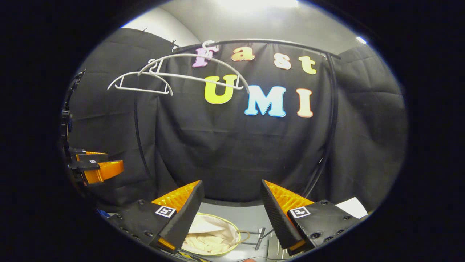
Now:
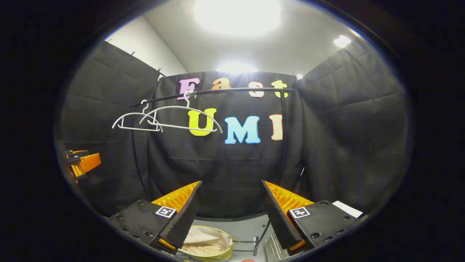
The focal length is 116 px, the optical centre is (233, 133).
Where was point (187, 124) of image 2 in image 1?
[203, 90]
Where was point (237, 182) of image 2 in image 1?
[254, 160]
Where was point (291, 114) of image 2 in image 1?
[319, 92]
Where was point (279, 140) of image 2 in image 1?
[305, 117]
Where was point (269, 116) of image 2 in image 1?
[296, 90]
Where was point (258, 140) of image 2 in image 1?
[283, 114]
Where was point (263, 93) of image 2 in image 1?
[290, 65]
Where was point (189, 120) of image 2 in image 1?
[205, 88]
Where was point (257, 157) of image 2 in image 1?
[280, 133]
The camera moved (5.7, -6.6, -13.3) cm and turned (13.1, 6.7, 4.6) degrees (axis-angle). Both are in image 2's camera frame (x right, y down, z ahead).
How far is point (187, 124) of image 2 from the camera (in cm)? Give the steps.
Match in image 1: (203, 90)
Lens distortion: too large to triangulate
Estimated depth ≈ 113.8 cm
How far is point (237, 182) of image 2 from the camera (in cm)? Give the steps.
Match in image 1: (254, 160)
Lens distortion: too large to triangulate
Estimated depth ≈ 102.6 cm
